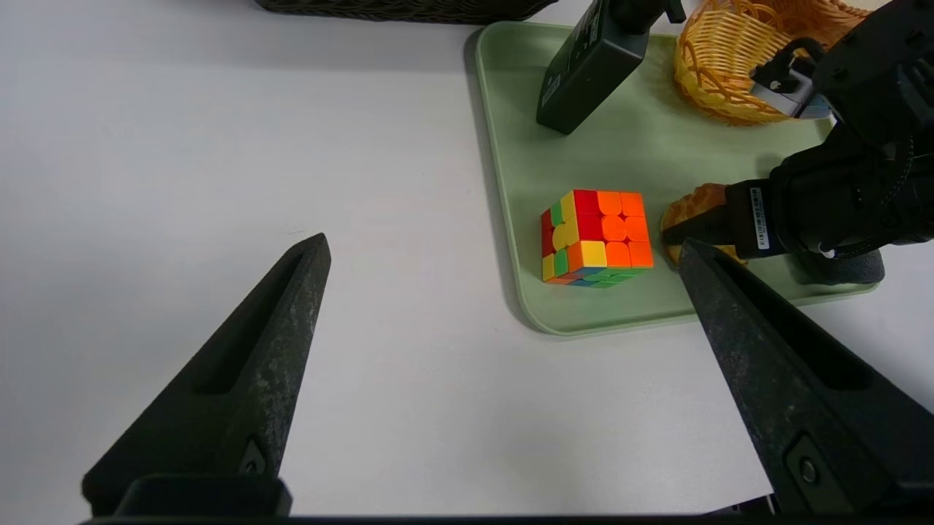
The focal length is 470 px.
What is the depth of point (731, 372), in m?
0.102
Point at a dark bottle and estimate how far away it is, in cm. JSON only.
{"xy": [601, 53], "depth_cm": 30.5}
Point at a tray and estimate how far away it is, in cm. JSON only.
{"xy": [650, 148], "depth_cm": 41.8}
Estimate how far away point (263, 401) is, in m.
0.079
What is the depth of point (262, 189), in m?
0.318
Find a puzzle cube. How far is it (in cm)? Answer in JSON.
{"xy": [595, 227], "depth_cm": 31.3}
